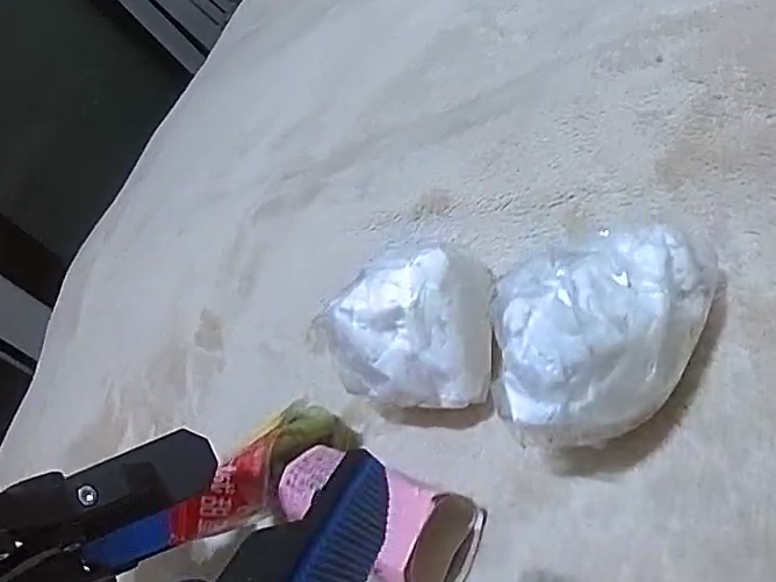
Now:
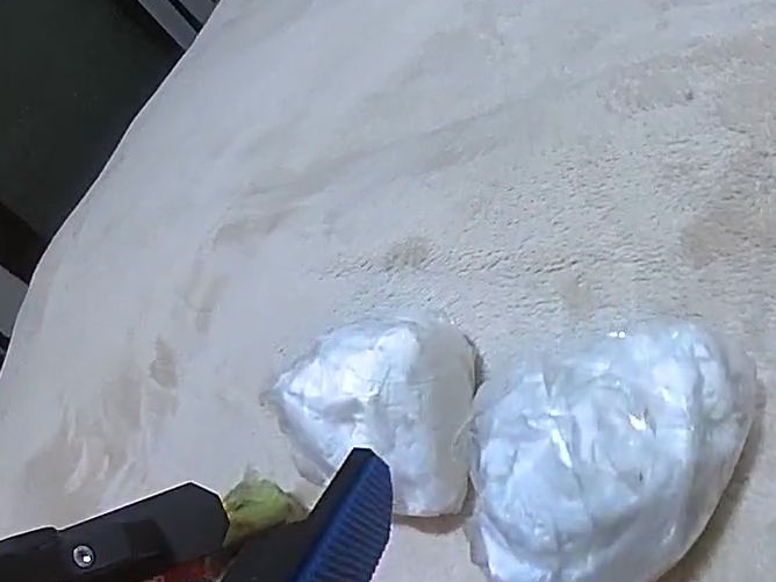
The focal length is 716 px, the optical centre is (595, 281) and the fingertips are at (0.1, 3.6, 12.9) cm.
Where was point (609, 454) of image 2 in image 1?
[601, 306]
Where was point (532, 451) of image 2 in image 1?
[542, 304]
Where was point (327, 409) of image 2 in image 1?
[374, 318]
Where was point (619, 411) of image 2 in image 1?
[608, 277]
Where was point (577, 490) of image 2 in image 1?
[577, 328]
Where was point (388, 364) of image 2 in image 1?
[424, 276]
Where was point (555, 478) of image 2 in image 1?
[560, 319]
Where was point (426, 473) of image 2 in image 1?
[456, 367]
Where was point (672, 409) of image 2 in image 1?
[648, 276]
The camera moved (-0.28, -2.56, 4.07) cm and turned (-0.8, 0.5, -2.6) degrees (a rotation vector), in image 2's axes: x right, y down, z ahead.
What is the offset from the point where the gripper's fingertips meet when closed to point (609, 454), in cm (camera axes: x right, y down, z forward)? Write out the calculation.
Same point in image 1: (601, 306)
Lens distortion: small
With the camera's turn undone = (601, 306) rotated by (0.8, -0.5, 2.6) degrees = (594, 296)
Parallax in y = 296 - 454 = -158 px
Pixels from centre = 296 - 281 = 15 px
Depth = (focal length × move down - pixels from centre × move ahead) / parallax = (716 × (-2.56) - 15 × 4.07) / (-158) = (-1832.96 - 61.05) / (-158) = -1894.01 / (-158) = 12.0 cm
Right of the camera = (x - centre x) × depth / focal length = (609 - 595) × 12.0 / 716 = 0.2 cm
Down from the camera = (y - centre y) × depth / focal length = (454 - 281) × 12.0 / 716 = 2.9 cm
Offset = (right, down, depth) - fingertips = (0.2, 2.9, 12.0) - (0.1, 3.6, 12.9) = (0.1, -0.7, -0.9) cm
Between the fingers? yes
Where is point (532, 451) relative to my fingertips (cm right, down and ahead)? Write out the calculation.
Same point in image 1: (542, 304)
Lens distortion: small
With the camera's turn undone = (542, 304) rotated by (0.8, -0.5, 2.6) degrees = (535, 291)
Parallax in y = 291 - 451 = -160 px
Pixels from centre = 291 - 281 = 10 px
Depth = (focal length × move down - pixels from centre × move ahead) / parallax = (716 × (-2.56) - 10 × 4.07) / (-160) = (-1832.96 - 40.7) / (-160) = -1873.66 / (-160) = 11.7 cm
Right of the camera = (x - centre x) × depth / focal length = (532 - 595) × 11.7 / 716 = -1.0 cm
Down from the camera = (y - centre y) × depth / focal length = (451 - 281) × 11.7 / 716 = 2.8 cm
Offset = (right, down, depth) - fingertips = (-1.0, 2.8, 11.7) - (0.1, 3.6, 12.9) = (-1.1, -0.8, -1.2) cm
Between the fingers? maybe
